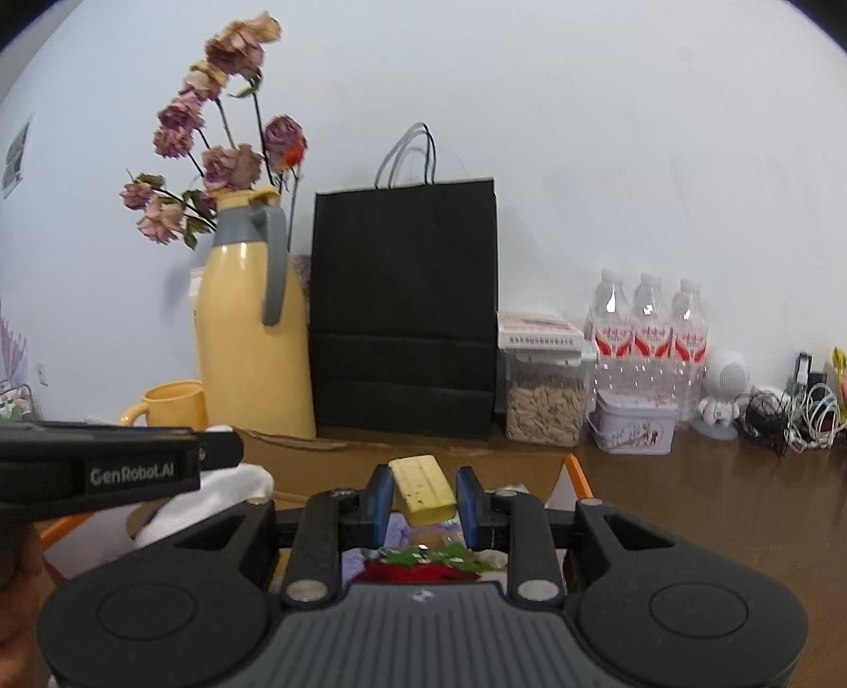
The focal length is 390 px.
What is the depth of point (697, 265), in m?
0.474
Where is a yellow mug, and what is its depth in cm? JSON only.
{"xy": [172, 405], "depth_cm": 40.7}
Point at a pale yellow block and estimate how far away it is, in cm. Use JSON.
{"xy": [424, 490], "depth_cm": 13.1}
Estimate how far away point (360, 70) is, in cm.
50.2
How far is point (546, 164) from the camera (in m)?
0.493
